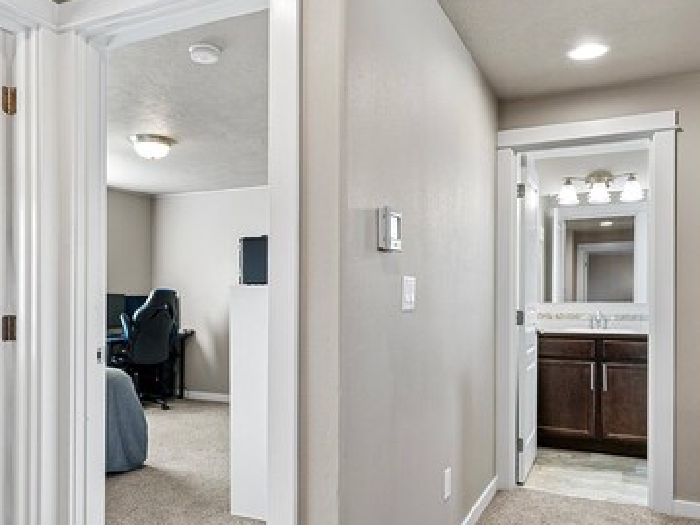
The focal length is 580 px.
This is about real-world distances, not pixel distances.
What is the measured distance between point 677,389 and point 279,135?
2.66m

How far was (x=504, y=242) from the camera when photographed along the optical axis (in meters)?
3.44

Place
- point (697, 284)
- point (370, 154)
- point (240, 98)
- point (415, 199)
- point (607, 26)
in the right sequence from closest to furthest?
1. point (370, 154)
2. point (415, 199)
3. point (607, 26)
4. point (697, 284)
5. point (240, 98)

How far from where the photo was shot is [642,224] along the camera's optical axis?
464 cm

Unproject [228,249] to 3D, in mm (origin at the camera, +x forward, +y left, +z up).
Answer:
(6700, 1409, 133)

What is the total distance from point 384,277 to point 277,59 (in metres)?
0.69

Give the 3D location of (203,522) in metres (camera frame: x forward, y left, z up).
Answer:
(2.86, 0.75, -1.32)

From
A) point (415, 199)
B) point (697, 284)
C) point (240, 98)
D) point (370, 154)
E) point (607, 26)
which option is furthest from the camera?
point (240, 98)

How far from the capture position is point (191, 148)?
4.96 meters

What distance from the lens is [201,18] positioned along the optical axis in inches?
72.0

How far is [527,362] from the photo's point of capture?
3.70m

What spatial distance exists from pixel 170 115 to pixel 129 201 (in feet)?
10.3

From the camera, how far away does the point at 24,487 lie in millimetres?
1808

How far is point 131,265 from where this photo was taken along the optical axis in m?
6.83

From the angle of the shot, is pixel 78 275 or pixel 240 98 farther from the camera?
pixel 240 98

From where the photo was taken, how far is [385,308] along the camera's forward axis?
1.80 m

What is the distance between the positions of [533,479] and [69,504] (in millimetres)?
2828

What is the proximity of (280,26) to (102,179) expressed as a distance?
84 centimetres

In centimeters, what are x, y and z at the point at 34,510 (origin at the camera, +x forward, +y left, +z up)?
(180, 102, -80)

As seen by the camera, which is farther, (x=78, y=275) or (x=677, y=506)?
(x=677, y=506)

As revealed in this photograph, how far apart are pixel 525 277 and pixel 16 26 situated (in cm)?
289

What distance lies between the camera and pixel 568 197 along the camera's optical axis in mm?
4970

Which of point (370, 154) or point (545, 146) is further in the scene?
point (545, 146)
